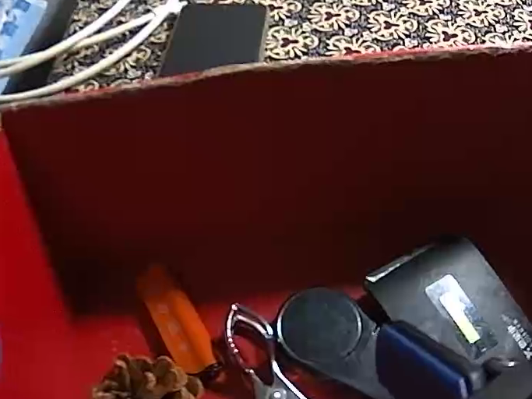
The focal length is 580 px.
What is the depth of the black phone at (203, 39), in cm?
43.7
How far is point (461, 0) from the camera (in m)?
0.438
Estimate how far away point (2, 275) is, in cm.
21.9
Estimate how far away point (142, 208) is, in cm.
27.8
